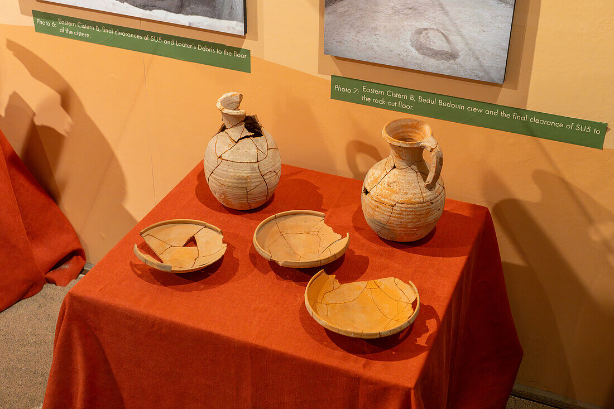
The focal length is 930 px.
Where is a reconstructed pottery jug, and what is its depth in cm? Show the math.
Location: (405, 183)
Opposite edges: (397, 240), (413, 120)
Apparent span = √((413 − 397)² + (240 − 120)²) = 121 px
Real span ≈ 20.3 cm
Depth = focal length × real span ÷ apparent span = 930 × 20.3 ÷ 121 = 156.0 cm
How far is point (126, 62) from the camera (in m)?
1.964
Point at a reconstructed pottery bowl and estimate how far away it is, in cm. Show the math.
Location: (361, 306)
Opposite edges: (305, 301), (419, 309)
Apparent span = √((419 − 305)² + (309 − 301)²) = 114 px
Real span ≈ 18.3 cm
Depth = focal length × real span ÷ apparent span = 930 × 18.3 ÷ 114 = 149.3 cm
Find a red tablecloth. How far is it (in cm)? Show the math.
Location: (272, 318)
Opposite edges: (58, 329), (508, 307)
Apparent span = √((508 − 58)² + (329 − 307)²) = 451 px
Real span ≈ 73.3 cm
Depth = focal length × real span ÷ apparent span = 930 × 73.3 ÷ 451 = 151.2 cm
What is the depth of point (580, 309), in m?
1.819
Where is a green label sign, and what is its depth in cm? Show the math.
Location: (470, 112)
Opposite edges: (330, 85), (603, 136)
Apparent span = √((603 − 330)² + (136 − 85)²) = 278 px
Real span ≈ 50.8 cm
Depth = focal length × real span ÷ apparent span = 930 × 50.8 ÷ 278 = 169.9 cm
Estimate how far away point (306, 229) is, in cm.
163.9
